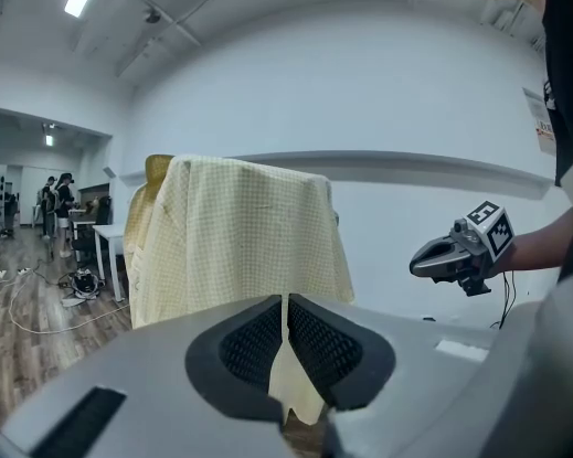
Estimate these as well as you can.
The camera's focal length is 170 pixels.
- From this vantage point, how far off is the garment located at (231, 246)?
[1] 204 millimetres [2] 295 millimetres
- 1
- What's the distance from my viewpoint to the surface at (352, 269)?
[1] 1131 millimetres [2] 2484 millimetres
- 1
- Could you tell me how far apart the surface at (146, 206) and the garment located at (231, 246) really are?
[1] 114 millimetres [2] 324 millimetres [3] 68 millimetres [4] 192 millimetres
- 4
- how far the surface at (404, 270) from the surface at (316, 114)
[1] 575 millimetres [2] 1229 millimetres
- 2
